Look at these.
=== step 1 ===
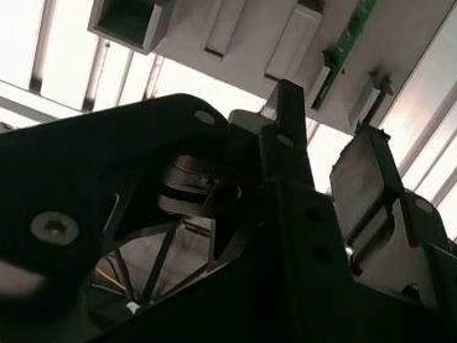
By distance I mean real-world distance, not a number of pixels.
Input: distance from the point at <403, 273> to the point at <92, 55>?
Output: ~30.6 cm
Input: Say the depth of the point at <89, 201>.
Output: ~8.2 cm
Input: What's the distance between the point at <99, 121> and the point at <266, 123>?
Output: ~4.6 cm
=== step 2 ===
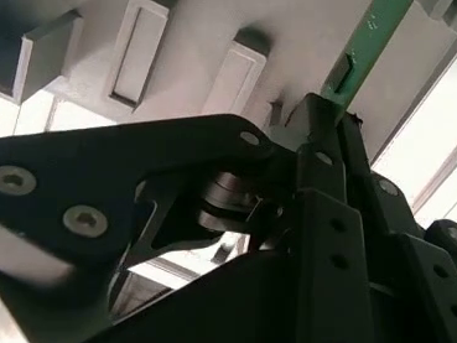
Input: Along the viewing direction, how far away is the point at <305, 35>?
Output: ~22.0 cm
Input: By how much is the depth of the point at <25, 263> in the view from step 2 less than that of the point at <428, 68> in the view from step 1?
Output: 24.8 cm
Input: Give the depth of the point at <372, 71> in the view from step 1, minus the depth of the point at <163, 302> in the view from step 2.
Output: 24.8 cm
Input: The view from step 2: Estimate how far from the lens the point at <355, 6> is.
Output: ~20.9 cm
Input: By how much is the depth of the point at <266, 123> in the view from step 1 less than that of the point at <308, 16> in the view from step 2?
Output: 8.7 cm
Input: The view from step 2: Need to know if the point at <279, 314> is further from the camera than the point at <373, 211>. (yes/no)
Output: no
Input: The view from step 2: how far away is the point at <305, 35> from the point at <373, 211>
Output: ~12.6 cm
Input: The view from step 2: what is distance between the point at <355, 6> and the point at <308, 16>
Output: ~2.2 cm
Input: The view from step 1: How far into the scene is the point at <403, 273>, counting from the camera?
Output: ~10.4 cm
